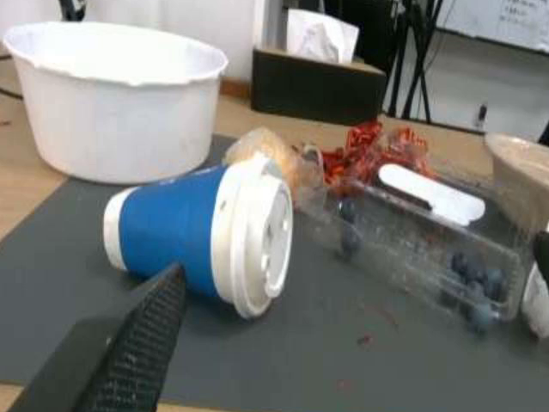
Query: Can you measure the blue white-lidded cup at <218, 219> to the large white bowl at <120, 97>? Measure in centimeters.
Result: approx 19.2 cm
Query: distance from camera to the blue white-lidded cup? Measure in centimeters.
Result: That's 26.2 cm.
Query: Tell me how long the blue white-lidded cup is, end to end. Measure in centimeters.
Result: My estimate is 12.1 cm.
Query: Find the depth of the large white bowl at <120, 97>. Measure in centimeters.
Result: The large white bowl at <120, 97> sits about 38.3 cm away.
